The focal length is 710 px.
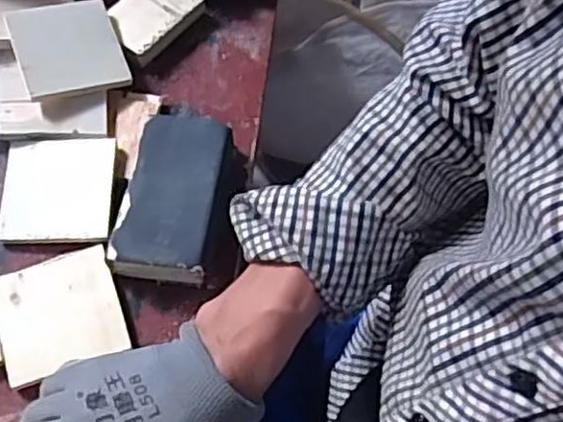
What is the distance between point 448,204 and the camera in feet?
1.506

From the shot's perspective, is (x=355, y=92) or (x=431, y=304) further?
(x=355, y=92)

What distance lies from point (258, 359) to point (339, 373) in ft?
0.542

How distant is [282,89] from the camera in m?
0.719

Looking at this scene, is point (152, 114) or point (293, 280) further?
point (152, 114)

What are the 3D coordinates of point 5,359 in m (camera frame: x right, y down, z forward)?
(-0.202, 0.108, 0.509)

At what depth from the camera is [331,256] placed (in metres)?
0.415

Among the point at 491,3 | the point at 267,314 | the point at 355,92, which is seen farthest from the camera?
the point at 355,92

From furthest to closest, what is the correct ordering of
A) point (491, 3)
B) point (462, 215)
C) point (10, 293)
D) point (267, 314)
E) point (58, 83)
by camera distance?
point (58, 83), point (10, 293), point (462, 215), point (267, 314), point (491, 3)

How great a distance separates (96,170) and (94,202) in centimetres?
3.0

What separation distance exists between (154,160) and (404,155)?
8.84 inches

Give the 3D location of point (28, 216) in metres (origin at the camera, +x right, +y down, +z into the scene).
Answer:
(-0.204, 0.004, 0.561)

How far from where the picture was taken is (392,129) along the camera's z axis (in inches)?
16.83

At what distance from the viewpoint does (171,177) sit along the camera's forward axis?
55.4 centimetres

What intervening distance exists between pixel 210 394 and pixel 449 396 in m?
0.132

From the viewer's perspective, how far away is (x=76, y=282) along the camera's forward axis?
1.767ft

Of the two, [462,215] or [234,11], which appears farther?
[234,11]

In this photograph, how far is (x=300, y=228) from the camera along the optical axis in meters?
0.416

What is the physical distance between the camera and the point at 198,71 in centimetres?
64.9

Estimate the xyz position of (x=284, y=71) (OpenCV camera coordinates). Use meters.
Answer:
(0.003, -0.139, 0.703)

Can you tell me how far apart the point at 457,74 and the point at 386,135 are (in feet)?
0.177

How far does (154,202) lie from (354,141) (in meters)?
0.183

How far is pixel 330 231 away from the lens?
0.414 meters
